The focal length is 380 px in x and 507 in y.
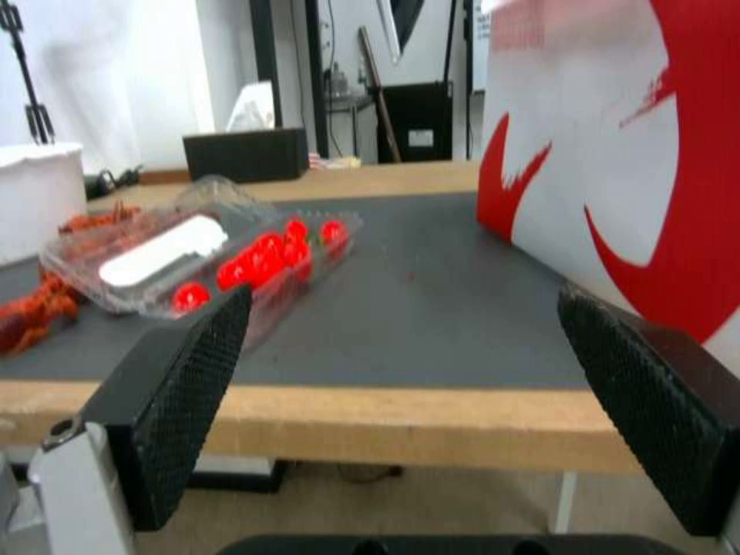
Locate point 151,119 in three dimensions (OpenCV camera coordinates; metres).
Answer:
(-0.501, -0.274, 0.843)

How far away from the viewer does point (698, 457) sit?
70 mm

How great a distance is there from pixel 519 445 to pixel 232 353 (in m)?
0.148

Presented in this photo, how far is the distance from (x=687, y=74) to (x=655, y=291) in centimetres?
9.2

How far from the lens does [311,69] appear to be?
1.215 meters

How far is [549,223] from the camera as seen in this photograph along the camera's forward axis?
1.029ft

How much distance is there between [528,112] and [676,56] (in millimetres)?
130

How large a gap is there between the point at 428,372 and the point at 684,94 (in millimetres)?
179

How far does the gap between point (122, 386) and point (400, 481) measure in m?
1.162

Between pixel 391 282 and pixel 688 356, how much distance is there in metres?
0.257

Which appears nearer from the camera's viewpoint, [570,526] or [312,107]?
[570,526]

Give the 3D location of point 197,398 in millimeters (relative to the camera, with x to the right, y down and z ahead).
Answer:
(-41, 21, 89)

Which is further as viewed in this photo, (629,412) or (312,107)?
(312,107)

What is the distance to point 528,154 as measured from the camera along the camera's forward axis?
33.1 cm

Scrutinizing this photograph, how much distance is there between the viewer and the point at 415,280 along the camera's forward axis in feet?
1.091

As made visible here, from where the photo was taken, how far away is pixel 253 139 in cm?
73.1

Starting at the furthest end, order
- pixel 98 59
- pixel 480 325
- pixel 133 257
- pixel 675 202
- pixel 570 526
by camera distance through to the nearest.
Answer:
pixel 570 526
pixel 98 59
pixel 133 257
pixel 480 325
pixel 675 202

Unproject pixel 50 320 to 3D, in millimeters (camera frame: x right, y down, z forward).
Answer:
(-260, 25, 300)

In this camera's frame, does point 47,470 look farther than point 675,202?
No

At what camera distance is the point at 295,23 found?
109.0 centimetres

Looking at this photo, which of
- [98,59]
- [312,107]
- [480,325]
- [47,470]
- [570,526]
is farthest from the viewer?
[312,107]

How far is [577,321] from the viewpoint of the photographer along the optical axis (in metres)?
0.112

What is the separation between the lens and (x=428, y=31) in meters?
2.480
